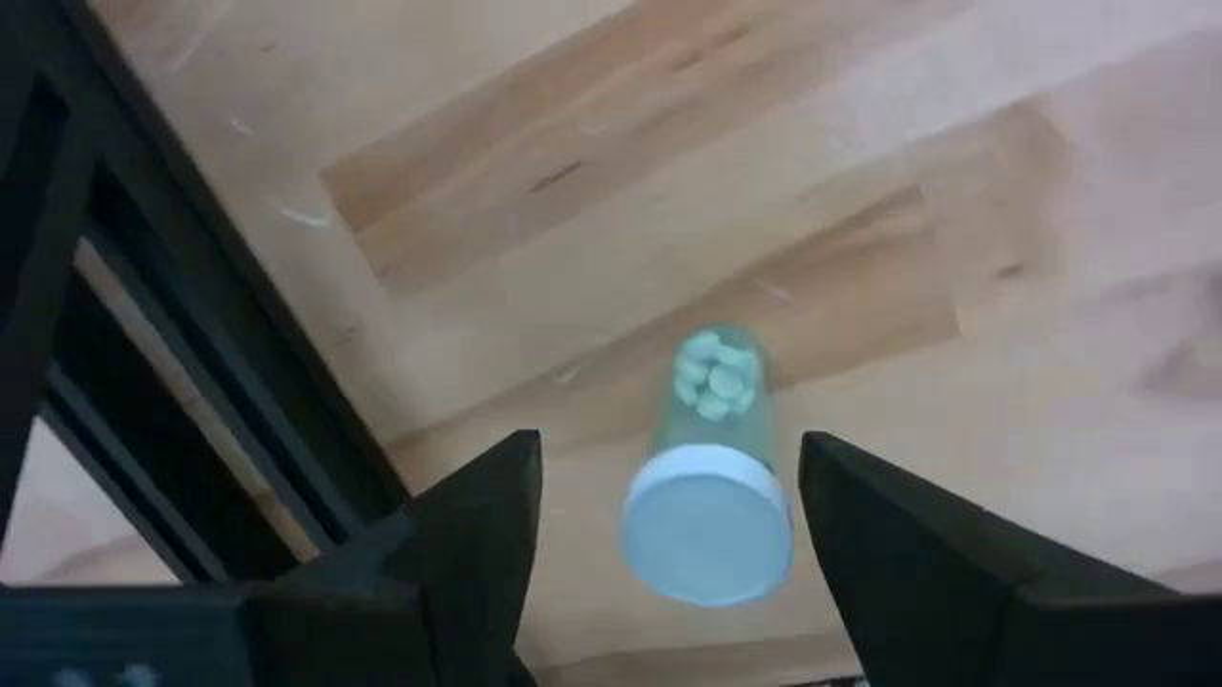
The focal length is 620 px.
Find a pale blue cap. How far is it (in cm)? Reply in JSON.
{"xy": [707, 525], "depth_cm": 9.9}
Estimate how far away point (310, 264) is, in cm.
16.3
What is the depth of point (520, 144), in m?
0.141
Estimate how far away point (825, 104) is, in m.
0.128
